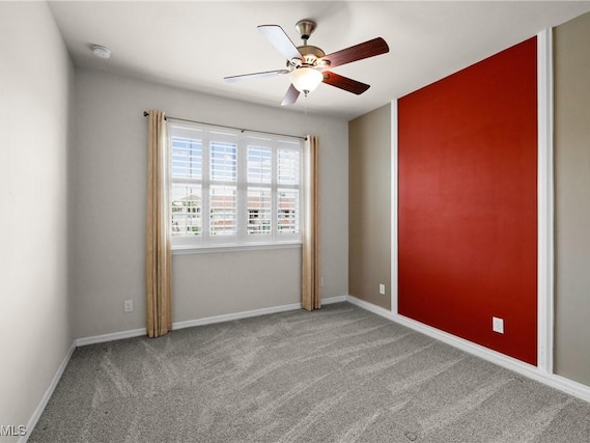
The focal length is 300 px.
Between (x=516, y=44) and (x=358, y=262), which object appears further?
(x=358, y=262)

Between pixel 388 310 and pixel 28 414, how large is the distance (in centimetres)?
341

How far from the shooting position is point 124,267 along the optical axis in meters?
3.00

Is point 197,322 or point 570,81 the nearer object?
point 570,81

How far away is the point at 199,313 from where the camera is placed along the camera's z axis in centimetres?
340

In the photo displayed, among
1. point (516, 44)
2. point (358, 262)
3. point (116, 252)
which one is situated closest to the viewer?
point (516, 44)

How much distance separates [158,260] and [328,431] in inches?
87.4

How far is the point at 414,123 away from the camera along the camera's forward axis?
3437 millimetres

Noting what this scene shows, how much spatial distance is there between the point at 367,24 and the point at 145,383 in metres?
3.15

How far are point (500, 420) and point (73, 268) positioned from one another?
356cm

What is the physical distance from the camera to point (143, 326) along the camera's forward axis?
3114 mm

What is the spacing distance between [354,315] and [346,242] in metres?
1.11

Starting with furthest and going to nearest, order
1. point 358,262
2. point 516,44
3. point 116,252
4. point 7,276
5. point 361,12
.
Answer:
point 358,262 → point 116,252 → point 516,44 → point 361,12 → point 7,276

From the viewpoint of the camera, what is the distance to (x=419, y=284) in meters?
3.40

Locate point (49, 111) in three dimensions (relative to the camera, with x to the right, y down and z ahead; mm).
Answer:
(-1718, -768, 2034)

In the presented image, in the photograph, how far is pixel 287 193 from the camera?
4.01m

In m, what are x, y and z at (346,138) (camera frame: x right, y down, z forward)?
(0.76, -1.23, 4.45)

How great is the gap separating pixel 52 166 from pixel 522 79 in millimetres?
3692

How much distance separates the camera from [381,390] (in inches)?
86.0

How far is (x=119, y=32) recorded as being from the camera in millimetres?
2282

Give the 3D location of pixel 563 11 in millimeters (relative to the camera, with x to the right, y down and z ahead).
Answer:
(1831, -1430, 2096)

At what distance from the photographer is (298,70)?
81.8 inches

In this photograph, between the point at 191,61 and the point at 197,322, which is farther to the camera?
the point at 197,322
